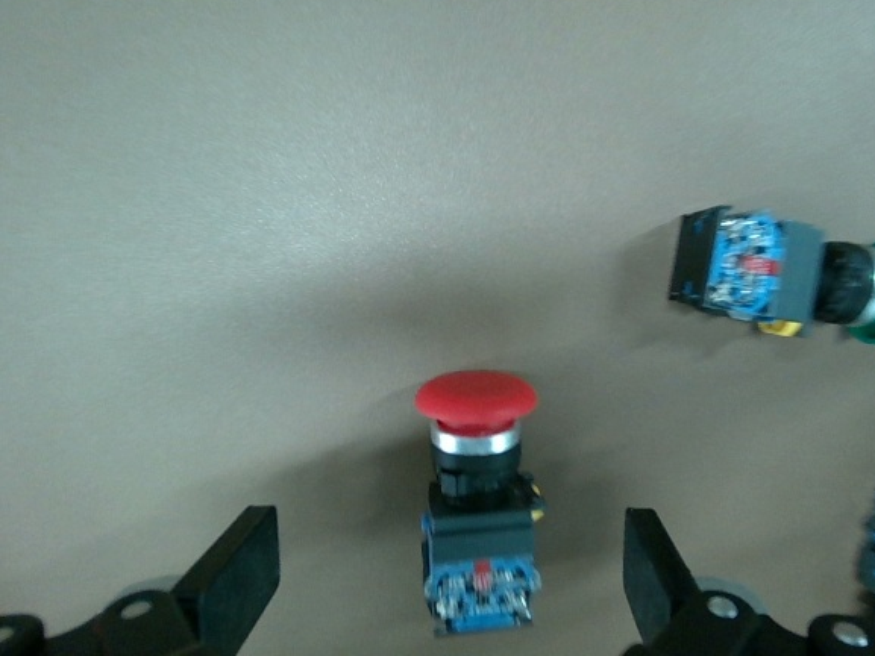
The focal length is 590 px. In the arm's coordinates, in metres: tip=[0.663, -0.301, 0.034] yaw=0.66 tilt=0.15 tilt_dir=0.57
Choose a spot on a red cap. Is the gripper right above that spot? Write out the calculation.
Red cap: pixel (476, 402)
Going straight down, the gripper lands at: (448, 496)
Error right in the picture ≈ 0.009 m
Error up in the picture ≈ 0.030 m
Picture right, in the arm's axes = (cos(yaw), sin(yaw)) = (cos(0.66), sin(0.66)) = (0.790, 0.613)
Picture up, in the arm's axes = (-sin(yaw), cos(yaw)) = (-0.613, 0.790)
Move = error right · picture right + error up · picture up = 0.009 · (0.790, 0.613) + 0.030 · (-0.613, 0.790) = (-0.011, 0.029) m
Target = tip + move = (0.663, -0.301) + (-0.011, 0.029) = (0.652, -0.272) m
Length of the move = √((-0.011)² + 0.029²) = 0.031 m
Lined up (within 0.02 m)? 0.031 ≥ 0.02, so no
